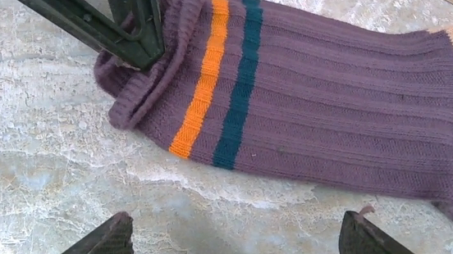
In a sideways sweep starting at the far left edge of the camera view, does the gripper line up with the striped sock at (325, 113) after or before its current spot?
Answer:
after
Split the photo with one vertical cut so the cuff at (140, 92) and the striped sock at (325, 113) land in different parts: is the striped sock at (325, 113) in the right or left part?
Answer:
right
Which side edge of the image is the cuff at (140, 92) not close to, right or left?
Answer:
right
